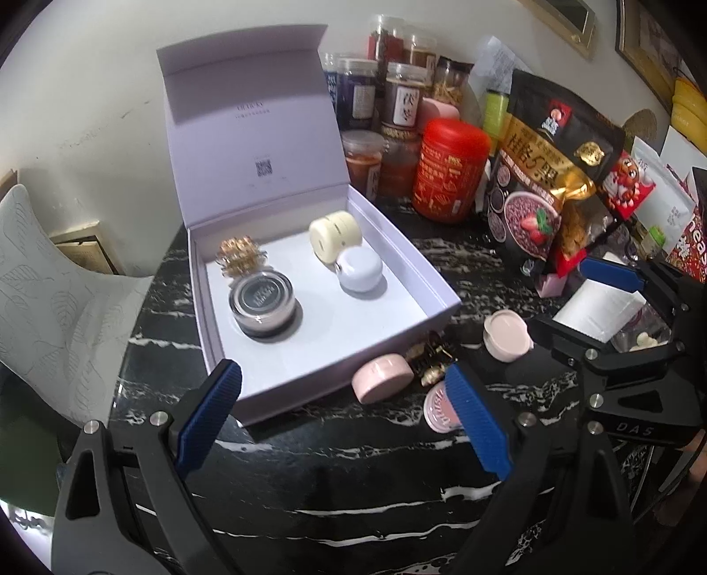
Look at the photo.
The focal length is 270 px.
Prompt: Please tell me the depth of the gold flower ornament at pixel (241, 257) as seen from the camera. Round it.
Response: approx. 29 centimetres

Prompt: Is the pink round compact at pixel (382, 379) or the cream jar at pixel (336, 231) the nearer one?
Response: the pink round compact

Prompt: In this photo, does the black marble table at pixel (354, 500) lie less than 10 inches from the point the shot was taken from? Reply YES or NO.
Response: YES

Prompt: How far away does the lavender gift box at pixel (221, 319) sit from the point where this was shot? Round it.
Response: approx. 27 centimetres

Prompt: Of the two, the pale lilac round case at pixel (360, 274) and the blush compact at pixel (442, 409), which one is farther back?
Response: the pale lilac round case

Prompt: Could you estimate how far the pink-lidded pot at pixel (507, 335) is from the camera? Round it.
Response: approx. 26 centimetres

